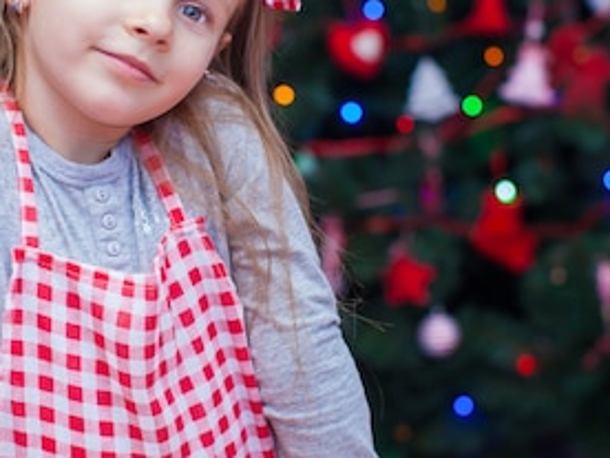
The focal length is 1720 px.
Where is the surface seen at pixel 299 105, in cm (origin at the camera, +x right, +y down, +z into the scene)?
(-1, -22, 300)

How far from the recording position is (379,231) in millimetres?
3112

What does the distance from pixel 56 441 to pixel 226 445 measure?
12 centimetres

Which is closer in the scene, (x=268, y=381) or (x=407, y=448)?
(x=268, y=381)

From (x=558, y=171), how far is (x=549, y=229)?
0.11 meters

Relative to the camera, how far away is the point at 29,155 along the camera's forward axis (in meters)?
1.15

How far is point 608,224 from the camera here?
3.28 meters

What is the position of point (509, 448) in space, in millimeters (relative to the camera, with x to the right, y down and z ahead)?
(385, 413, 3265)

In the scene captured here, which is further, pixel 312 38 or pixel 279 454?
pixel 312 38

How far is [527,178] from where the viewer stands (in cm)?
313

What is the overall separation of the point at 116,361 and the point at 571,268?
2.06 meters

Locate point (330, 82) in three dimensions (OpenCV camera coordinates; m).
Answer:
(0.05, -0.27, 3.16)

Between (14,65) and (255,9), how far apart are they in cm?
18

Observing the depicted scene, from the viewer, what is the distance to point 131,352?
110 cm

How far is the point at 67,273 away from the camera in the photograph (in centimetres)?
111

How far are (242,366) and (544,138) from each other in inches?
80.2

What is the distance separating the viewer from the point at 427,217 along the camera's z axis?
3140 mm

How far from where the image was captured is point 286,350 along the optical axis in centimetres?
117

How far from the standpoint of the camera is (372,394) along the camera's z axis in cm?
310

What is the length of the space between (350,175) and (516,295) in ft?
1.63
